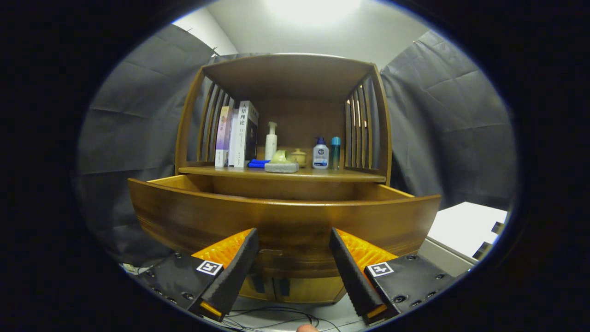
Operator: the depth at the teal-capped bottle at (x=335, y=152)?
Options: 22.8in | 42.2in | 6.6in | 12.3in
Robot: 22.8in
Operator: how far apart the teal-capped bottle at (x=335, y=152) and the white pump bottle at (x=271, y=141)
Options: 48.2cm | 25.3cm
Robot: 25.3cm
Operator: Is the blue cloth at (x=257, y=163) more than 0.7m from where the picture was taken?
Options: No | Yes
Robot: No
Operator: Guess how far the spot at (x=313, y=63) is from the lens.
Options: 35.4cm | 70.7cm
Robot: 35.4cm
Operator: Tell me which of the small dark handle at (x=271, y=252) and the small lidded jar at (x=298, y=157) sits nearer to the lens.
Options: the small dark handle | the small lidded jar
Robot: the small dark handle
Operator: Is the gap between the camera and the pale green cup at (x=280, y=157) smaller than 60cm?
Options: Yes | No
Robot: Yes
